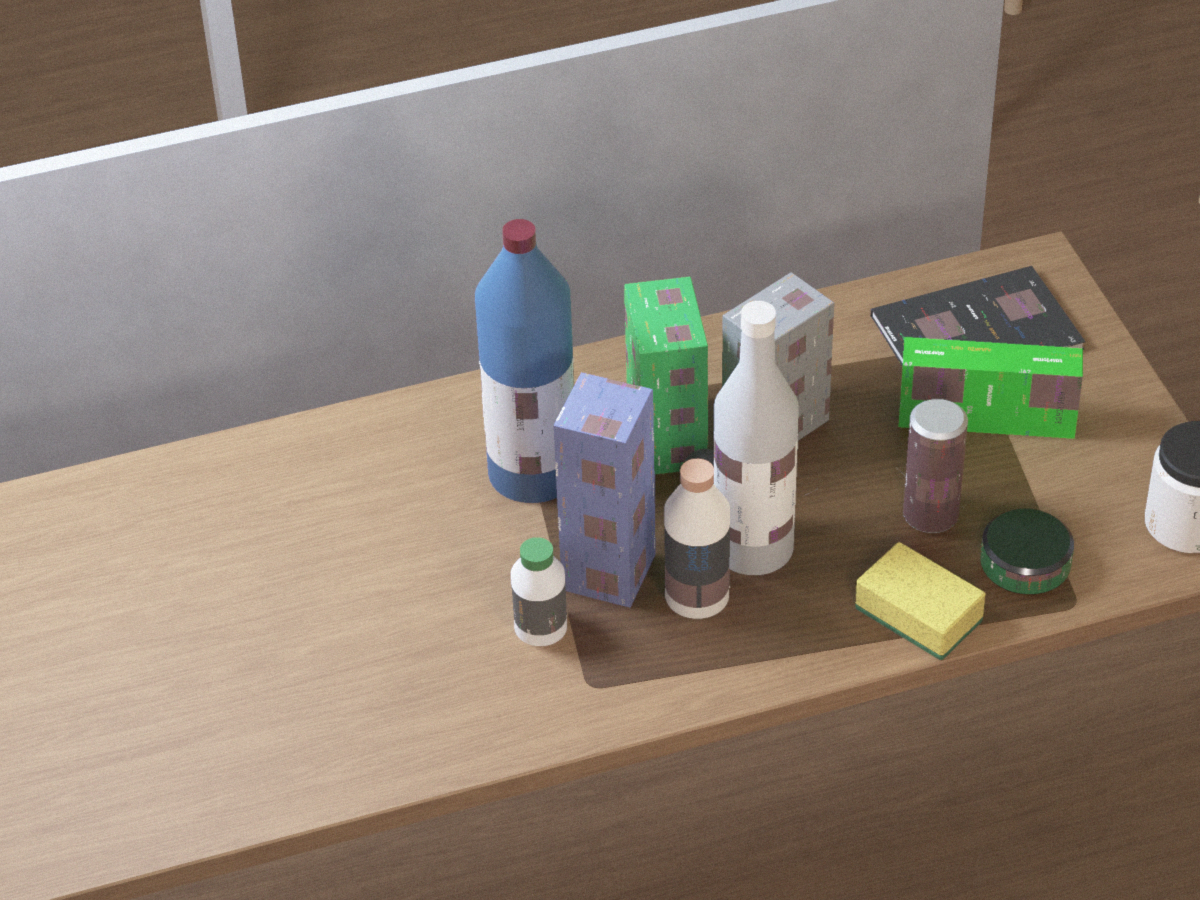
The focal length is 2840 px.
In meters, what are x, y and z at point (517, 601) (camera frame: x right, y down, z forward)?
(-0.075, 0.138, 2.583)

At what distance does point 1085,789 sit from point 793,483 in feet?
3.34

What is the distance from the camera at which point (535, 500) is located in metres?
2.74

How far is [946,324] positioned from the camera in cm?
288.6

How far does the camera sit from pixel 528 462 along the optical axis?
106.30 inches

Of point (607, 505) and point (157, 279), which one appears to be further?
point (157, 279)

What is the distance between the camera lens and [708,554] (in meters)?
2.57

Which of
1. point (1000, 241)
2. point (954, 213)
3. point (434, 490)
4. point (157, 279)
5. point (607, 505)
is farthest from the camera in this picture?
point (1000, 241)

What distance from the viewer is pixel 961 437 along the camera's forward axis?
8.579ft

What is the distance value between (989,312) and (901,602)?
43.5 cm

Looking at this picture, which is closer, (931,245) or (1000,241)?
(931,245)

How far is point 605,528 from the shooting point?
2576 millimetres

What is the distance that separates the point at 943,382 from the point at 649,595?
0.36 metres

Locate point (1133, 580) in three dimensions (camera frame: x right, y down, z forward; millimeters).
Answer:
(499, 122, 2653)

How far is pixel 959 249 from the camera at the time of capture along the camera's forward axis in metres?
3.28

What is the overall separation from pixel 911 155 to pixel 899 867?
2.813ft

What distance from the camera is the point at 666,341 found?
2654mm
